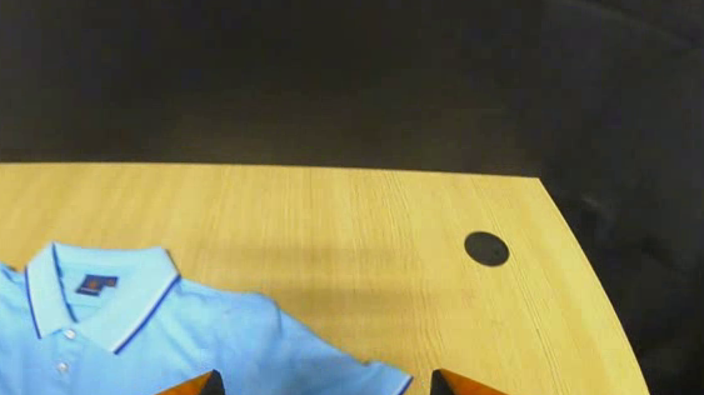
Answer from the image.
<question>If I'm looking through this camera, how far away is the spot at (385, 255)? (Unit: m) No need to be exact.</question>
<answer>Approximately 0.39 metres.</answer>
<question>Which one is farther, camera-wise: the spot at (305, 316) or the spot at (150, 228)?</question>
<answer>The spot at (150, 228).</answer>
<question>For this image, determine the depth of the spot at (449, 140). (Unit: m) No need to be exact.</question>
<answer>Approximately 0.45 metres.</answer>
